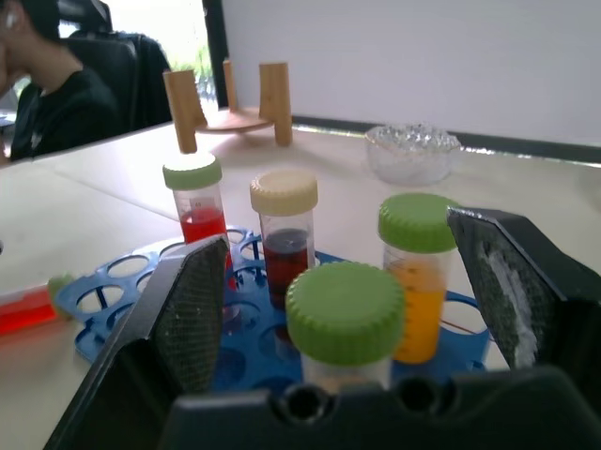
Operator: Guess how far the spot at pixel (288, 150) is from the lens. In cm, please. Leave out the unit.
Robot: 61.3
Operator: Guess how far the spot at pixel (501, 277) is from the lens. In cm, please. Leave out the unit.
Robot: 7.5
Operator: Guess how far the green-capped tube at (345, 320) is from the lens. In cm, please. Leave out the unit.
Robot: 10.3
